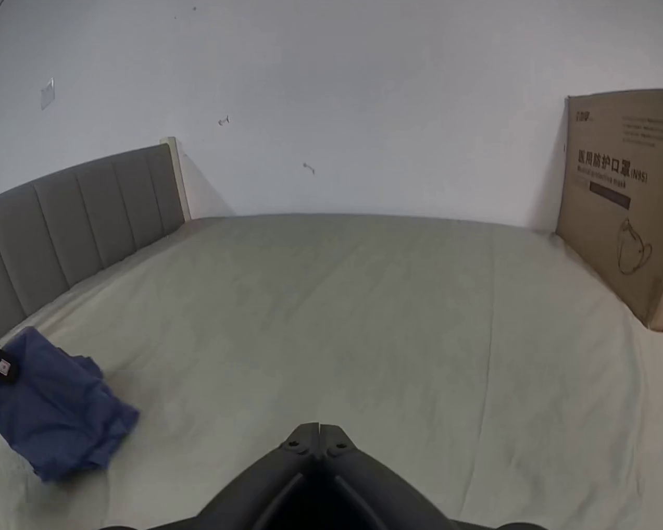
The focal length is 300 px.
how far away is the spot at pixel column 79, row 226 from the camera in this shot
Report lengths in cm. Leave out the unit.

69.4

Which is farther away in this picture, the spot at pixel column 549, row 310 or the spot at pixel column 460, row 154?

spot at pixel column 460, row 154

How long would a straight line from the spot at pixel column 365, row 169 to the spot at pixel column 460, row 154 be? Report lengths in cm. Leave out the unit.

33.4

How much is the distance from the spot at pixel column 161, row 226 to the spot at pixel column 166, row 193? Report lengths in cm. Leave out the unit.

14.1

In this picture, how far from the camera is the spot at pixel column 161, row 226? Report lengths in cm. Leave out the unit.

105.7

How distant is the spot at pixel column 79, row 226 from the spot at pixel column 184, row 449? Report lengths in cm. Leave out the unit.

83.3

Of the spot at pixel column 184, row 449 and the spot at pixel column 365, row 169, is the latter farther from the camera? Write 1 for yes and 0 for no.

1

